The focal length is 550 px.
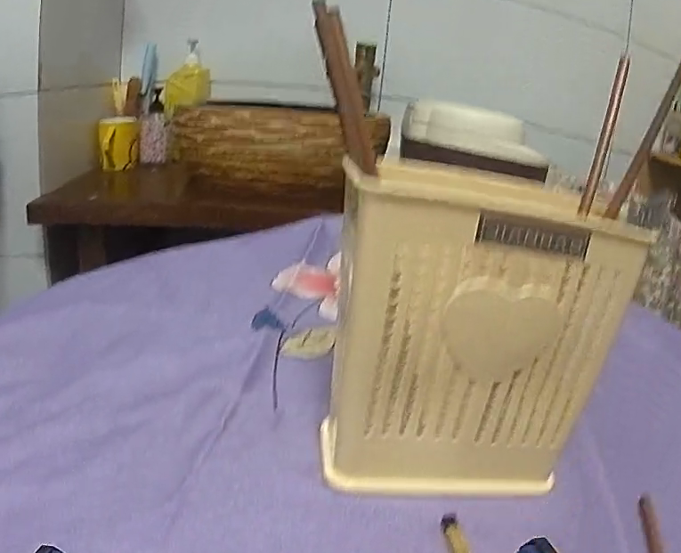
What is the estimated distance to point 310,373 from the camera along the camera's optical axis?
1.182 feet

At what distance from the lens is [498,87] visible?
3.932 feet

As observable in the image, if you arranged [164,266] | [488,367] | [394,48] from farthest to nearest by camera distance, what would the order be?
[394,48] → [164,266] → [488,367]

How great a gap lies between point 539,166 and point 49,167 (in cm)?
80.0

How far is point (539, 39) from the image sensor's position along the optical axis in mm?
1156

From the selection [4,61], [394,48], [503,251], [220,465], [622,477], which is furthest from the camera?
[394,48]

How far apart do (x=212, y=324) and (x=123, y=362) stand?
0.084 m

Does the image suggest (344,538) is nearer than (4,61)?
Yes

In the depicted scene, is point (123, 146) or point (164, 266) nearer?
point (164, 266)

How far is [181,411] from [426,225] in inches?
7.26

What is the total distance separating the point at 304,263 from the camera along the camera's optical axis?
555mm

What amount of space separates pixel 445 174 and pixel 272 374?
0.172 meters

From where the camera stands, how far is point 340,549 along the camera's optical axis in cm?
22.4

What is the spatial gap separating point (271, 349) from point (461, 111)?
0.528 meters

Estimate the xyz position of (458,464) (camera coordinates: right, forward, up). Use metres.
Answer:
(0.062, 0.264, -0.094)

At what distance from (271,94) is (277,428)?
102.3 centimetres

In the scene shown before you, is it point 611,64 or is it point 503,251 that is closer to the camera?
point 503,251

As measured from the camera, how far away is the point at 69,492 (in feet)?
0.748

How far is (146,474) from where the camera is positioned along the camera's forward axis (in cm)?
25.0

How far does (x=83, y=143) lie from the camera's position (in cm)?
98.0

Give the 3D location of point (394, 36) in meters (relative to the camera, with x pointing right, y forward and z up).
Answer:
(0.128, 1.153, 0.549)

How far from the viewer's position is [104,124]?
1014 millimetres

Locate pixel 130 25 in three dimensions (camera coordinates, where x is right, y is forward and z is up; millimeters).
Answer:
(-457, 1105, 602)
